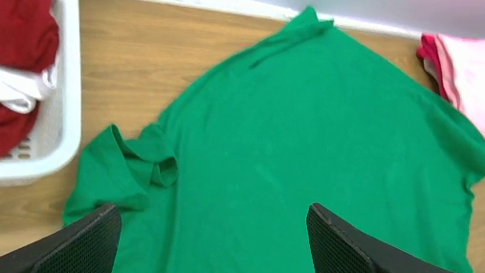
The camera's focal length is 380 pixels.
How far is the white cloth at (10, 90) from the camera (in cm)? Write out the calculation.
True size: about 3.8 cm
Opposite edges: (10, 69), (11, 109)
Apparent size = sqrt((11 - 10)^2 + (109 - 69)^2) = 40 px
Distance = focal length * true size / apparent size = 380 * 3.8 / 40 = 36.1 cm
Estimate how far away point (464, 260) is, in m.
0.518
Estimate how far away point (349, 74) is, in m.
0.618
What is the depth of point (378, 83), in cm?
63.2
